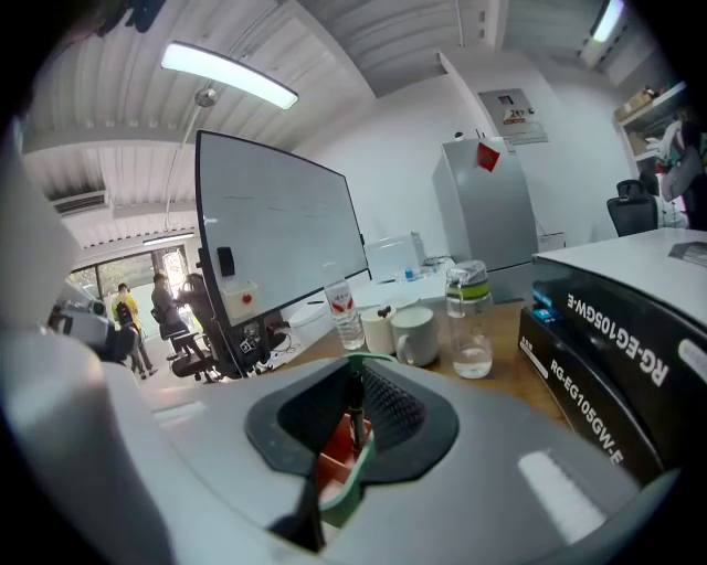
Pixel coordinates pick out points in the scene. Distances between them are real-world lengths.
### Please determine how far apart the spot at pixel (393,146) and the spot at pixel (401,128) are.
Looks like 23.9 cm.

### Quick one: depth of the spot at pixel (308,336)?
191.9 cm from the camera.

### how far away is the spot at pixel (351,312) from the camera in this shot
Approximately 40.9 cm.

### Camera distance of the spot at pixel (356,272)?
Somewhere near 137.2 cm.

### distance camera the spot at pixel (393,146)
The camera is 152.8 cm from the spot at pixel (393,146).

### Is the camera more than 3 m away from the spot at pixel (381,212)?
No

